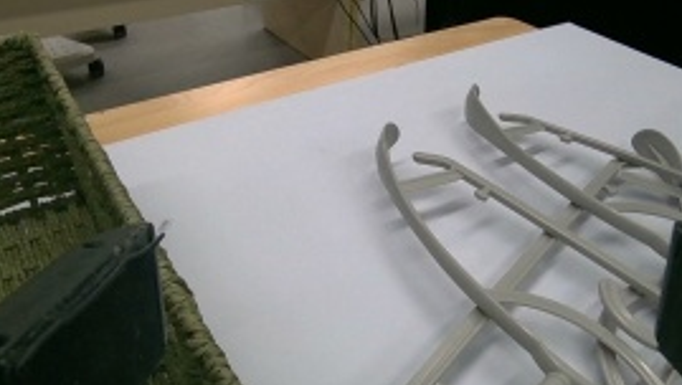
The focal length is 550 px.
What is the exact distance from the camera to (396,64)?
0.615 meters

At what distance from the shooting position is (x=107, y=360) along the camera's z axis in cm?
7.5

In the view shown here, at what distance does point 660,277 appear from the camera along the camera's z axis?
0.342 metres

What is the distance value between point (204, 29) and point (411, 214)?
2.055 m

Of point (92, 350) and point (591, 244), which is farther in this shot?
point (591, 244)

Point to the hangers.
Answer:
(526, 290)

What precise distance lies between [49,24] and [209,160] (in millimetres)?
1122

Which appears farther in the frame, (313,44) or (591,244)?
(313,44)

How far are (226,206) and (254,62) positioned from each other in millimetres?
1686

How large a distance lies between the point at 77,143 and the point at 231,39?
201.0 cm

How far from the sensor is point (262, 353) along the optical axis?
11.29 inches

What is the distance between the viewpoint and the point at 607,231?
0.379 metres

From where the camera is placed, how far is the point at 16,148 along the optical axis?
0.343 meters

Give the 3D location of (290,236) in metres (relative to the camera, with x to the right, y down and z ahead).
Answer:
(-0.033, 0.029, 0.362)

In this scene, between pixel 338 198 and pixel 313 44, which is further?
pixel 313 44

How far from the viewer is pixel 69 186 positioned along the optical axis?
1.210 feet

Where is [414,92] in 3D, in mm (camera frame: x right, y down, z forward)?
(71, -97, 535)

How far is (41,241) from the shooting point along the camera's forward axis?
1.119 feet
